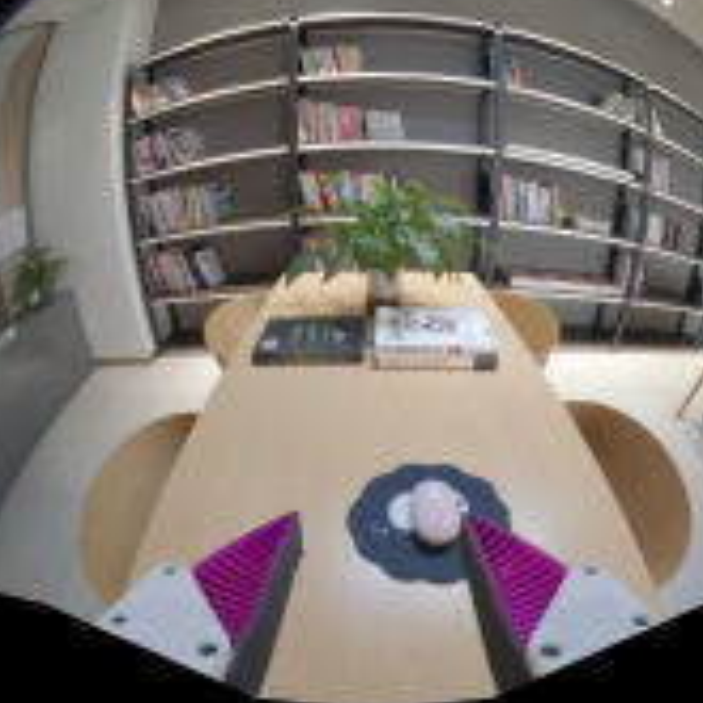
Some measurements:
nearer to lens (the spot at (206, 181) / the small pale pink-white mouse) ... the small pale pink-white mouse
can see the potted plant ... yes
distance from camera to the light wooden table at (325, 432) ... 62.0 cm
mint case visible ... no
